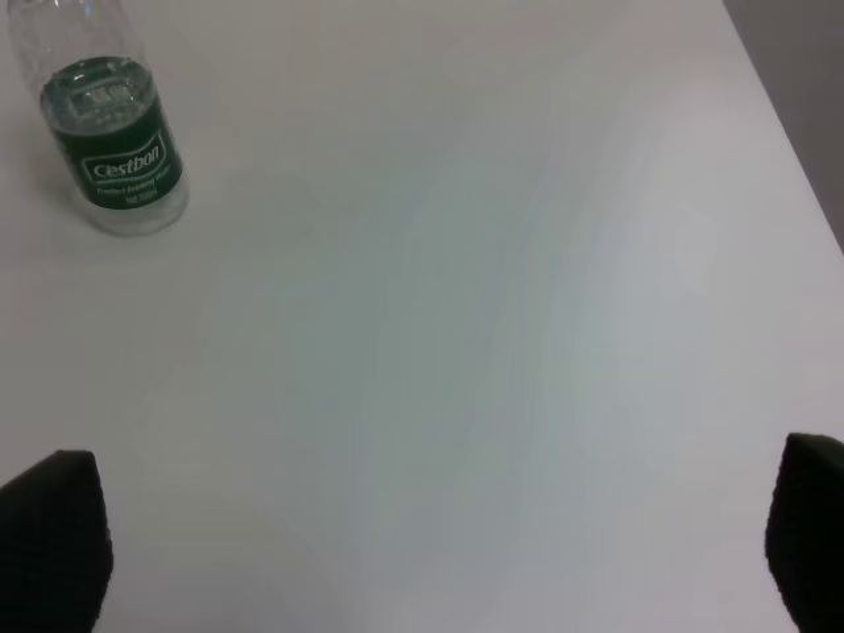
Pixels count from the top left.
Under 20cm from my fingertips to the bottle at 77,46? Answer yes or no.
No
